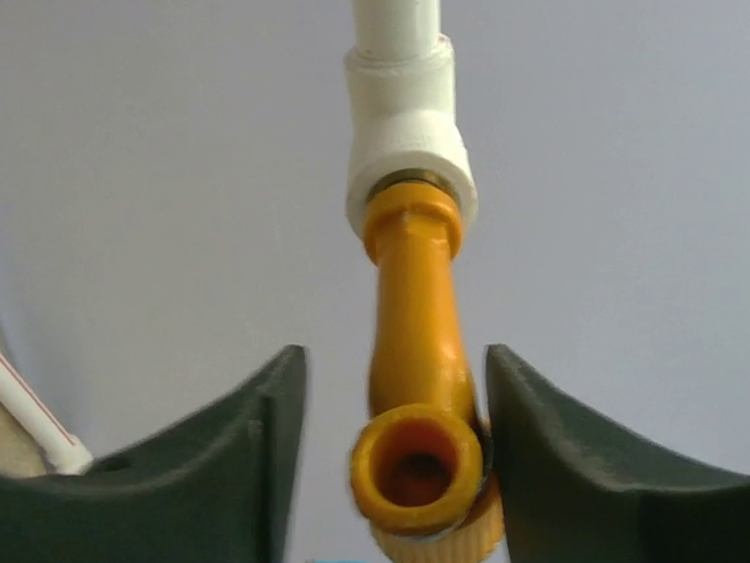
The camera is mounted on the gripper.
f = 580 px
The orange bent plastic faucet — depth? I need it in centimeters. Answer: 11.0cm.
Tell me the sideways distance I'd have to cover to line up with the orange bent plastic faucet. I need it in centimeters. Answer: 0.6cm to the right.
